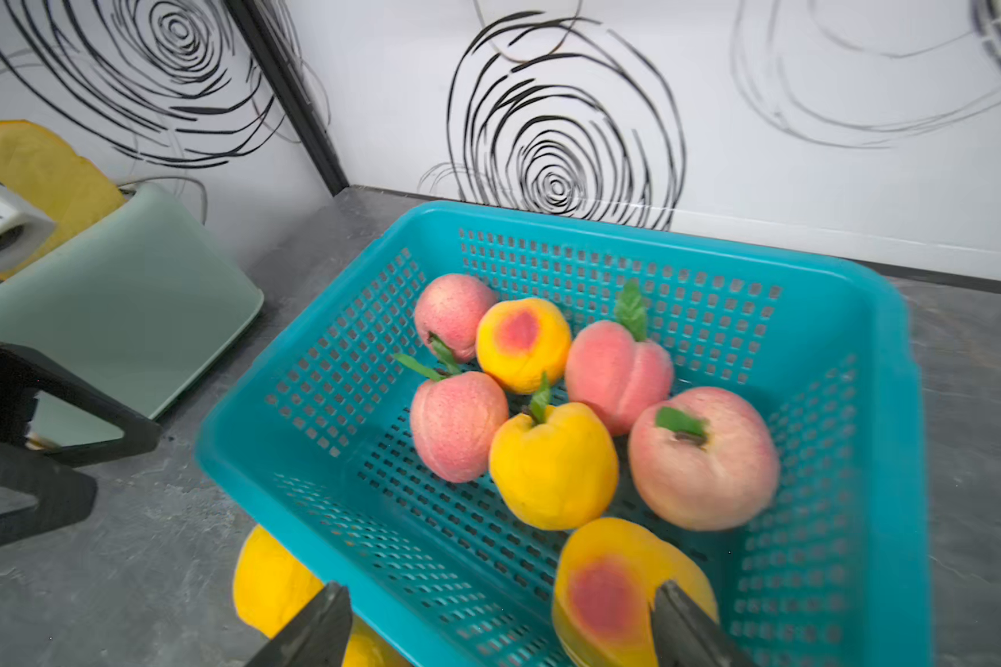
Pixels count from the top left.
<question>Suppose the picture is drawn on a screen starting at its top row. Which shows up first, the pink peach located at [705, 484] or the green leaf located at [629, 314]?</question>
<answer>the green leaf</answer>
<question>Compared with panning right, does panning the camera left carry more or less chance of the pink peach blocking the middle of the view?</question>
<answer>less</answer>
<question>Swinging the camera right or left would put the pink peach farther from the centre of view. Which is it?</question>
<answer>left</answer>
